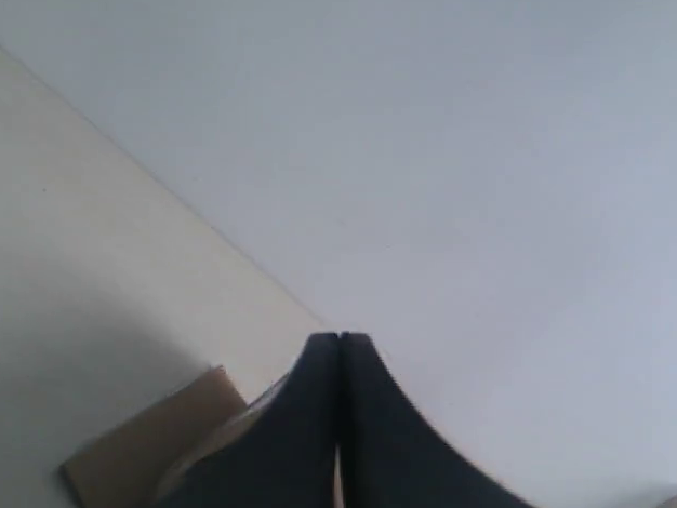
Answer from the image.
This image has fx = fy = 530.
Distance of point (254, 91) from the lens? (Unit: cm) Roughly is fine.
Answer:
The depth of point (254, 91) is 61 cm.
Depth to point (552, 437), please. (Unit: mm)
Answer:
From the lens, point (552, 437) is about 842 mm away.
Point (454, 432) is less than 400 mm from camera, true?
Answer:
No
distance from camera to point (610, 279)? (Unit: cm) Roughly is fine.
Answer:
From the lens, point (610, 279) is about 71 cm away.
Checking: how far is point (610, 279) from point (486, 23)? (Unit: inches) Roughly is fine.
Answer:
The 3D distance between point (610, 279) and point (486, 23) comes to 15 in.
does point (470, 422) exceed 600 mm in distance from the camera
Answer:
Yes
